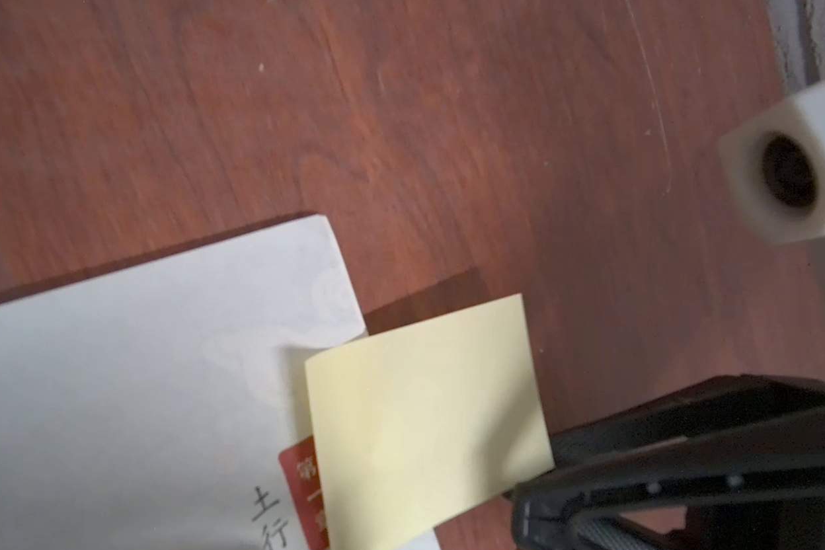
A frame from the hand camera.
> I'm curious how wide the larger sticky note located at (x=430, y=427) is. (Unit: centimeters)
roughly 5.2 cm
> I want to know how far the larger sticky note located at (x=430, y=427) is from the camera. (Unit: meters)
roughly 0.123 m
